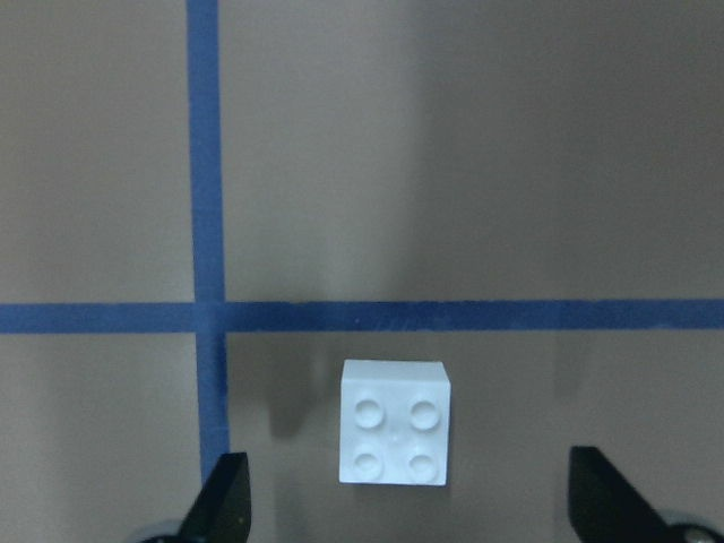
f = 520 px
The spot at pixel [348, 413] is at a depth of 6 in.
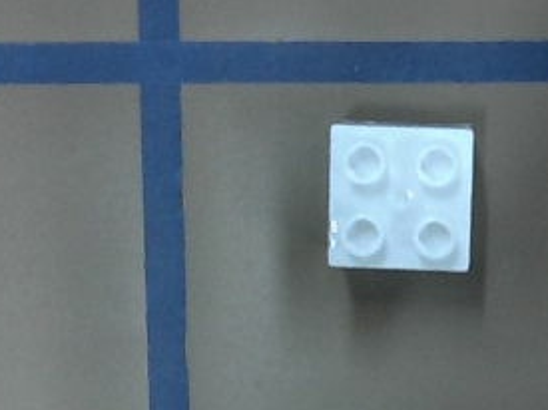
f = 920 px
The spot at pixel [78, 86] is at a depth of 9 in.
